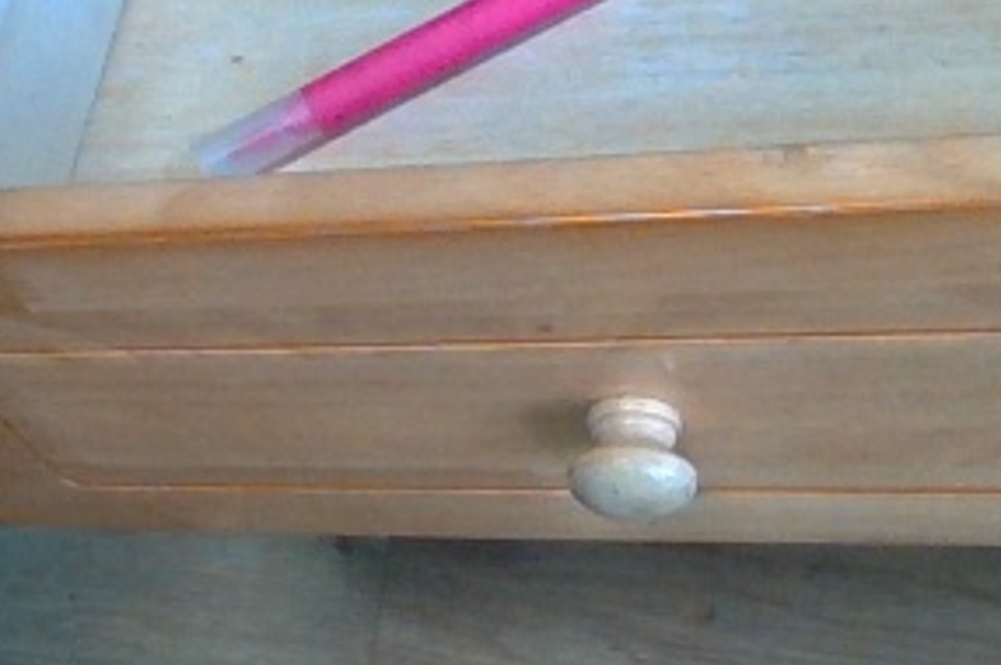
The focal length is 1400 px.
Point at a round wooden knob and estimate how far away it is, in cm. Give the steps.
Position in the image: (635, 474)
Edge pixels: (633, 397), (633, 519)
Size in the image = 519 − 397 = 122 px
Physical size ≈ 2.4 cm
Depth = focal length × physical size / size in the image = 1400 × 2.4 / 122 = 27.5 cm
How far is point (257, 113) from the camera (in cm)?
40.2
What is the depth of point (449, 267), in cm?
24.3
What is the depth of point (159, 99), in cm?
42.1
